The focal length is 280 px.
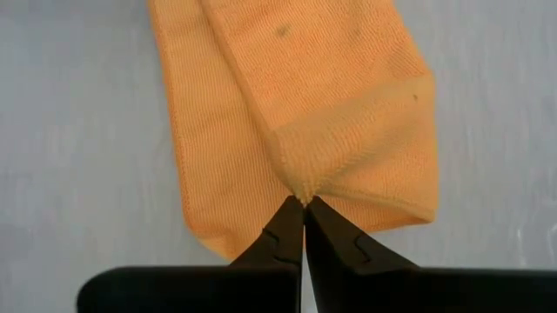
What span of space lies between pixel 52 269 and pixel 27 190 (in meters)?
0.058

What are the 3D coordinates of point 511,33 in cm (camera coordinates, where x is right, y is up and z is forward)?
(17.3, 9.3, 20.7)

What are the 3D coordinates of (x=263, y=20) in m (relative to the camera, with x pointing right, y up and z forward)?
(-0.010, 0.089, 0.181)

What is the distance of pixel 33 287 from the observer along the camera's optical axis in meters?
0.191

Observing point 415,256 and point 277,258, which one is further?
point 415,256

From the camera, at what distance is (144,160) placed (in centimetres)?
20.2

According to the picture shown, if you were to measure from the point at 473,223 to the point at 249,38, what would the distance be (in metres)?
0.196

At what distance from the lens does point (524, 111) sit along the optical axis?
0.661ft

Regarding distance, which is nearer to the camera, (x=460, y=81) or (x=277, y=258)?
(x=277, y=258)

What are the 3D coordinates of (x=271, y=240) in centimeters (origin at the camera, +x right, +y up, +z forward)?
(-0.2, -2.0, 6.9)

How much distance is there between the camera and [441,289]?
3.5 cm

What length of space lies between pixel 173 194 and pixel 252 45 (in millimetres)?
115

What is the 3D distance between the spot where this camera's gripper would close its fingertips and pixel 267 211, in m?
0.067

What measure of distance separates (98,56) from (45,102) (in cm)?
5.1

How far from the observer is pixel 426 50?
206mm

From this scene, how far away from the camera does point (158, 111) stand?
0.205 meters

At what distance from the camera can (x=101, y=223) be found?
0.196m

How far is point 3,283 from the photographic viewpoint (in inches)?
7.52

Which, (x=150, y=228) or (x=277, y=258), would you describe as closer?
(x=277, y=258)

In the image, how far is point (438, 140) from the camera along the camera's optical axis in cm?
19.9

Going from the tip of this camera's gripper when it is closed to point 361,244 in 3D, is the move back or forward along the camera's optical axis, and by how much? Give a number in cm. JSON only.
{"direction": "back", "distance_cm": 4.2}

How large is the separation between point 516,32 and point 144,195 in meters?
0.298

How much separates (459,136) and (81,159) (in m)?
0.271

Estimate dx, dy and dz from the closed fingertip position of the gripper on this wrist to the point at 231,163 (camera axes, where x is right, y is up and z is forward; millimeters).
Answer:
(-41, 15, 67)

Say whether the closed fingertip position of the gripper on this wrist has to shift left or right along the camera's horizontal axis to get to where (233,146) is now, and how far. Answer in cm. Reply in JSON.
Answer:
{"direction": "left", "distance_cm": 3.9}
